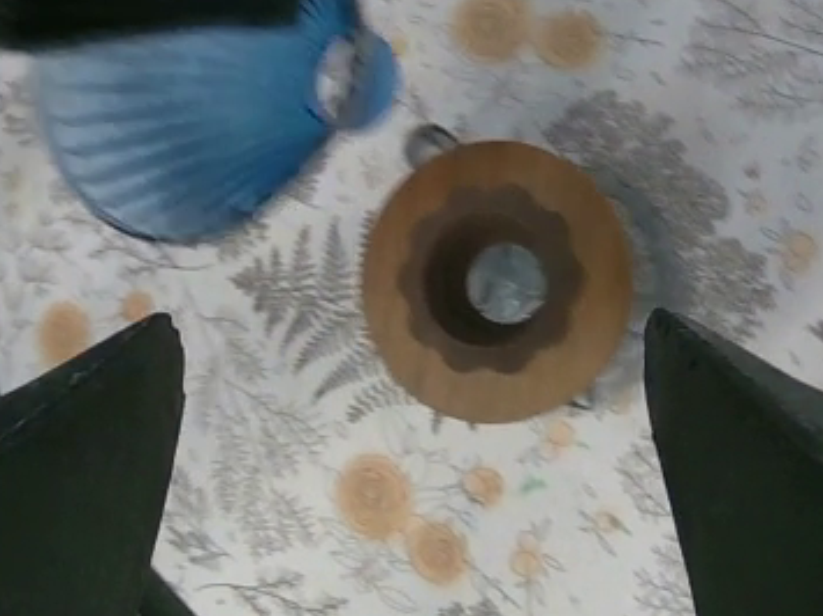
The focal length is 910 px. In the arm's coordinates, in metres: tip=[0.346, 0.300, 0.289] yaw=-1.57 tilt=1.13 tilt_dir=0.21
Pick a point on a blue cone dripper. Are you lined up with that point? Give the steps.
Blue cone dripper: at (175, 128)
Where the gripper would land, going straight down: (665, 386)
Offset right in the image ~ -0.076 m
Offset up in the image ~ 0.056 m
Image right, in the arm's axes = (cos(yaw), sin(yaw)) = (cos(-1.57), sin(-1.57)) = (0.001, -1.000)
Image up, in the arm's axes = (-sin(yaw), cos(yaw)) = (1.000, 0.001)
Move = offset right * image right + offset up * image up = -0.076 * (0.001, -1.000) + 0.056 * (1.000, 0.001) = (0.056, 0.076) m
Goal = tip + move = (0.346, 0.300) + (0.056, 0.076) = (0.402, 0.376) m
Distance to move = sqrt(0.056**2 + 0.076**2) = 0.094 m
Lined up (within 0.02 m)? 0.094 >= 0.02, so no
